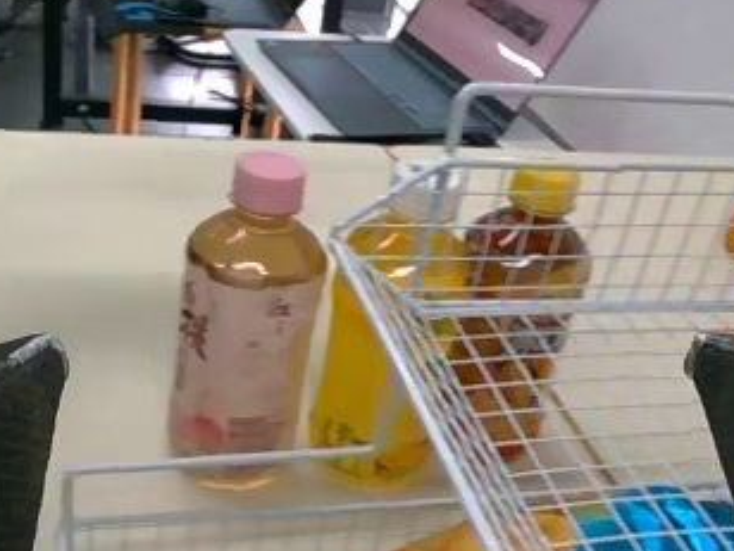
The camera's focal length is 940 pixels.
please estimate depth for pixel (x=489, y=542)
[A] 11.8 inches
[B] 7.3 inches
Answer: B
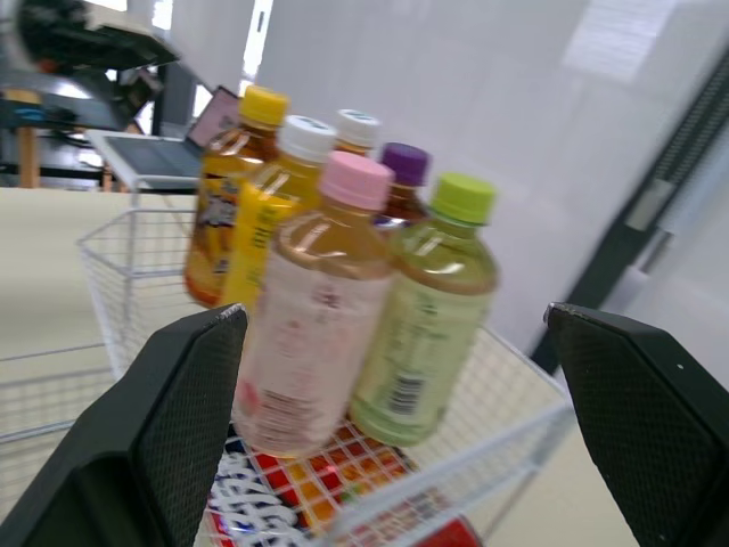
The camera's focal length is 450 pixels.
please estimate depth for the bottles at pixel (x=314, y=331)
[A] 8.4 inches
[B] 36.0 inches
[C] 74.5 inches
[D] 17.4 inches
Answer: A
